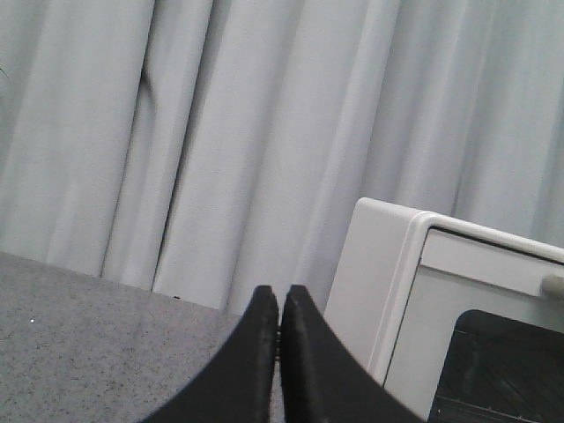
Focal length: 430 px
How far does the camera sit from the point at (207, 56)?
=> Approx. 0.619m
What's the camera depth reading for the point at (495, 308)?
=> Approx. 0.268m
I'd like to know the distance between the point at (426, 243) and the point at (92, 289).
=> Approx. 0.455m
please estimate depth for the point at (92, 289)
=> Approx. 0.563m
